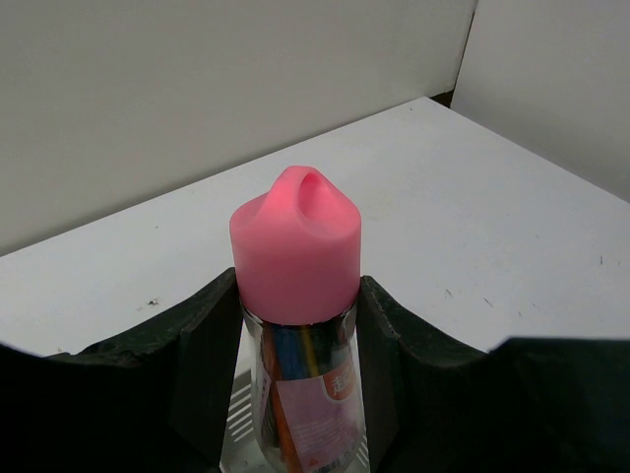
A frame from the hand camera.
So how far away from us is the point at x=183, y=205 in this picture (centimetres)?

45.1 cm

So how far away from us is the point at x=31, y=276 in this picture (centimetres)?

37.4 cm

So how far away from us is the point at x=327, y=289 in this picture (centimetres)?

12.5 cm

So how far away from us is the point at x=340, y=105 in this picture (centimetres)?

55.4 cm

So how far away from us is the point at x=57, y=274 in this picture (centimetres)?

37.7 cm

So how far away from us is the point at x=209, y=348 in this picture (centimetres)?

10.0 cm

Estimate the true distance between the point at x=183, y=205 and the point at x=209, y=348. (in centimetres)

37.9 cm

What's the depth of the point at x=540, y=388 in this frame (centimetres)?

3.3 cm

